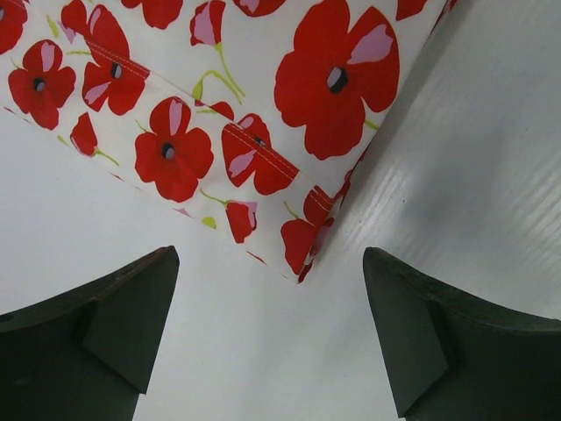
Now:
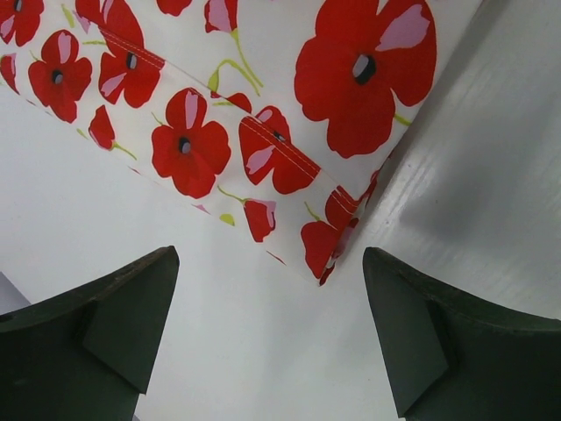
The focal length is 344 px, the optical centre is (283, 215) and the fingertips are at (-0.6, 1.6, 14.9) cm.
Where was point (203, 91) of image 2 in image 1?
[188, 100]
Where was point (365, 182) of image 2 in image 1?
[340, 181]
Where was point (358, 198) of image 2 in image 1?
[333, 196]
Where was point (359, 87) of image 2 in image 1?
[333, 96]
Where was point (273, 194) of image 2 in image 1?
[255, 195]
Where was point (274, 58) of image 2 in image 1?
[256, 69]
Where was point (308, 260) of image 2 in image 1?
[287, 258]
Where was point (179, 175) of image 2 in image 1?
[162, 180]
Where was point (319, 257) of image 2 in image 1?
[298, 254]
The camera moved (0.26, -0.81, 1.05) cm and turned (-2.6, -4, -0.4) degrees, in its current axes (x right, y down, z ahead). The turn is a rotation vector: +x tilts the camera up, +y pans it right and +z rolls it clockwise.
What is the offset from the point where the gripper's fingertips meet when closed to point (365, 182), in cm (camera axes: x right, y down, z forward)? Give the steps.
In image 1: (340, 181)
Lens distortion: small
Corrected for the turn = (340, 181) rotated by (2.6, 4, 0.4) degrees = (366, 165)
Shift in y = 165 - 182 = -17 px
Pixels from centre = 165 - 215 = -50 px
Depth = (focal length × move down - pixels from centre × move ahead) / shift = (344 × (-0.81) - (-50) × 1.05) / (-17) = (-278.64 - (-52.5)) / (-17) = -226.14 / (-17) = 13.3 cm
Right of the camera = (x - centre x) × depth / focal length = (365 - 283) × 13.3 / 344 = 3.2 cm
Down from the camera = (y - centre y) × depth / focal length = (182 - 215) × 13.3 / 344 = -1.3 cm
From the fingertips = (right, down, depth) - fingertips = (3.2, -1.3, 13.3) - (-0.6, 1.6, 14.9) = (3.8, -2.9, -1.6) cm
Between the fingers? no
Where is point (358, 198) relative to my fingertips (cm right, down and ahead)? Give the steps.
In image 1: (333, 196)
Lens distortion: small
Corrected for the turn = (333, 196) rotated by (2.6, 4, 0.4) degrees = (358, 180)
Shift in y = 180 - 198 = -18 px
Pixels from centre = 180 - 215 = -35 px
Depth = (focal length × move down - pixels from centre × move ahead) / shift = (344 × (-0.81) - (-35) × 1.05) / (-18) = (-278.64 - (-36.75)) / (-18) = -241.89 / (-18) = 13.4 cm
Right of the camera = (x - centre x) × depth / focal length = (358 - 283) × 13.4 / 344 = 2.9 cm
Down from the camera = (y - centre y) × depth / focal length = (198 - 215) × 13.4 / 344 = -0.7 cm
From the fingertips = (right, down, depth) - fingertips = (2.9, -0.7, 13.4) - (-0.6, 1.6, 14.9) = (3.5, -2.3, -1.5) cm
Between the fingers? no
